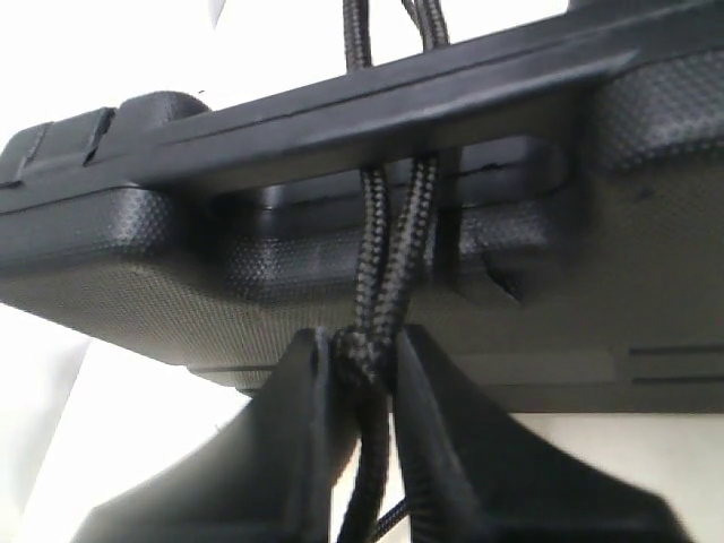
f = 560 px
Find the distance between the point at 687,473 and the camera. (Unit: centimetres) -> 24.6 centimetres
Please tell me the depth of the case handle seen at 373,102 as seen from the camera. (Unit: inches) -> 4.4 inches
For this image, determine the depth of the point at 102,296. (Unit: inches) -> 6.1 inches
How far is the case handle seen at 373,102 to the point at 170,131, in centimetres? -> 5.3 centimetres
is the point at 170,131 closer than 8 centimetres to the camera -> no
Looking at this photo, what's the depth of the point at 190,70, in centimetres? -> 53.0 centimetres
